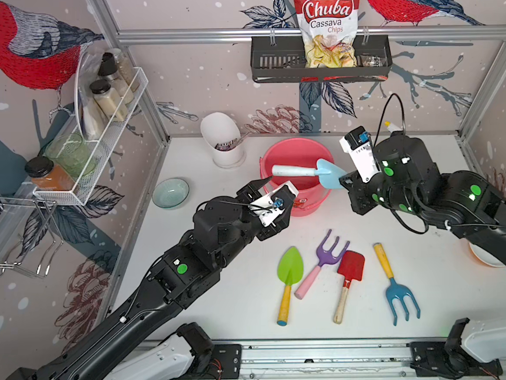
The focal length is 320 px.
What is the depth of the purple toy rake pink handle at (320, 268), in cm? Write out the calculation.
Edges: (300, 298), (339, 238)
True span: about 20.5 cm
Span in the image = sqrt((339 - 300)^2 + (298 - 238)^2) = 72 px
Distance = focal length * true span / span in the image = 320 * 20.5 / 72 = 91.1 cm
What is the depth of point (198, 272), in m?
0.483
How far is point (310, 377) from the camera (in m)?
0.735
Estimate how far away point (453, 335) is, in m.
0.677
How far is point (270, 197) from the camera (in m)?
0.545
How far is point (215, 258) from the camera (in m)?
0.499
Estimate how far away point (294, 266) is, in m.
0.895
